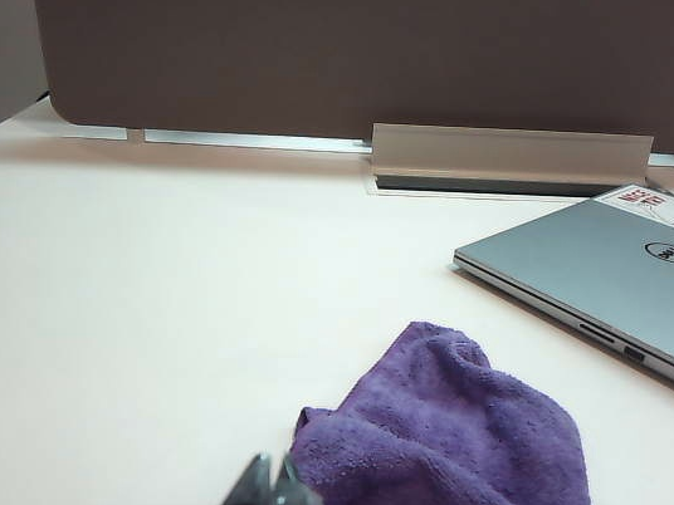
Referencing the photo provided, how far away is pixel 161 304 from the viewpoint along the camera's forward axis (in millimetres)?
432

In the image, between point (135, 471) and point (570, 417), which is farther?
point (570, 417)

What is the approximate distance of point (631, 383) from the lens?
38.3 cm

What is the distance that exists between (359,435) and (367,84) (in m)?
0.561

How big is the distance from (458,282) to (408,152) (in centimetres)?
30.5

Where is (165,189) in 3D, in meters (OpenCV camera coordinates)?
(-0.193, -0.071, 0.638)

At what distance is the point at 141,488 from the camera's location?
0.933ft

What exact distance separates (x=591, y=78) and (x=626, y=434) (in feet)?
1.758

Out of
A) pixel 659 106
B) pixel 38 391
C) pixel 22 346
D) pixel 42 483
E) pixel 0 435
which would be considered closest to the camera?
pixel 42 483

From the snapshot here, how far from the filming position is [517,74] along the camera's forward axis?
0.730 metres

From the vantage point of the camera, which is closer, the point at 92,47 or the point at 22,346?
the point at 22,346

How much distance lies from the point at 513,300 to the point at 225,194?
334mm

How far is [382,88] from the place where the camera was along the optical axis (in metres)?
0.738

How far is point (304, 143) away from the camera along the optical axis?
2.684 ft

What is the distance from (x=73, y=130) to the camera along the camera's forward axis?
820 mm

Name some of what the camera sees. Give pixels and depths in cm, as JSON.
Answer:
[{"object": "white sticker", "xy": [657, 206], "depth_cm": 62.2}]

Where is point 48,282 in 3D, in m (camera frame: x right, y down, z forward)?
(-0.228, 0.023, 0.450)

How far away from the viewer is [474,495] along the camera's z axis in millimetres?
250
